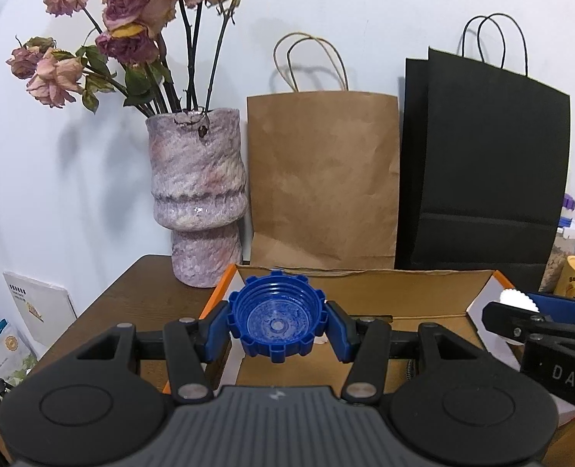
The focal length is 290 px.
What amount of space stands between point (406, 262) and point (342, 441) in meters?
0.343

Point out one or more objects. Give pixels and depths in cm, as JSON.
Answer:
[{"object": "plain white wall", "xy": [49, 195], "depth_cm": 49.7}, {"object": "dark wooden table", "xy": [126, 299], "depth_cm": 35.3}, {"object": "brown paper bag", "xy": [322, 176], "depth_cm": 35.9}]

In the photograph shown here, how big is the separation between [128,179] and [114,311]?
252mm

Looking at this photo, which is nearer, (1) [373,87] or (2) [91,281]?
(1) [373,87]

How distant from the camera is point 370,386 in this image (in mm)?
61

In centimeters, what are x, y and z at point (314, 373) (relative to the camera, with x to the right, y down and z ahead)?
(2.7, 13.5, 25.4)

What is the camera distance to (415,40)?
324mm

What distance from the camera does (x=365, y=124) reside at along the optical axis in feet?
1.094

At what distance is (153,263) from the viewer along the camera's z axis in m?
0.453

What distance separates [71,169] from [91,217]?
11.6 cm

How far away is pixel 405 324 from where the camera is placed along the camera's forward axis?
1.027ft

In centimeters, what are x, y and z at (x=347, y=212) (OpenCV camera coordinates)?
(7.7, -2.7, 36.3)

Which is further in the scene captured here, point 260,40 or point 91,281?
point 91,281

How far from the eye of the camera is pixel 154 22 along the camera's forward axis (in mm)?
194

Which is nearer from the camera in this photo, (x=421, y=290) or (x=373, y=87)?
(x=421, y=290)

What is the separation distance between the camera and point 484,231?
30.9cm

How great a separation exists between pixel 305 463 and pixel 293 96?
1.230 ft

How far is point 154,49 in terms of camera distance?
219 mm
